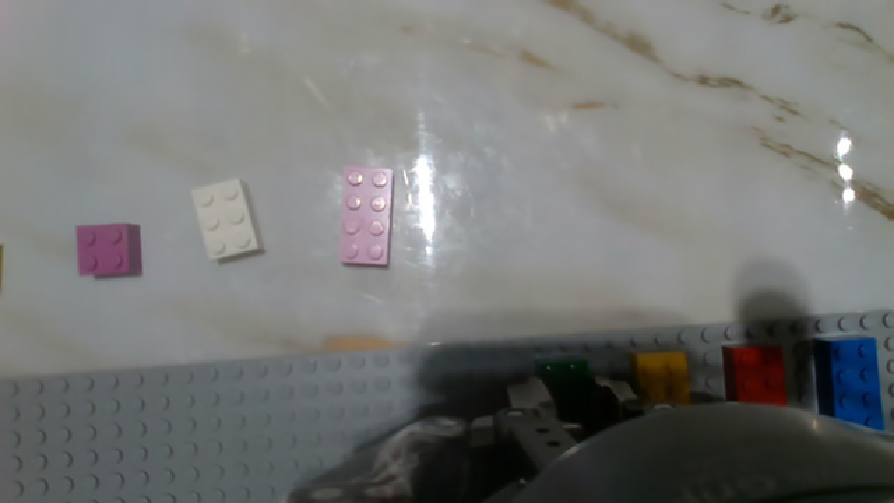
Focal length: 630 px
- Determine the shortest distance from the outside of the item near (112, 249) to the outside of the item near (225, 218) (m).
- about 0.020 m
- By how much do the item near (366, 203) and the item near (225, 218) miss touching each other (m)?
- about 0.026 m
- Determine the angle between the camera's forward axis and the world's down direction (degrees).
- about 4°
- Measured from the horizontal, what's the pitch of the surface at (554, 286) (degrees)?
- about 0°
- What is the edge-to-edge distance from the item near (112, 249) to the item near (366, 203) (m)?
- about 0.065 m
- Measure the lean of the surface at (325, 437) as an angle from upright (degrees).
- about 89°
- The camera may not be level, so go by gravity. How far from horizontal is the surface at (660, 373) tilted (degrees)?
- about 2°
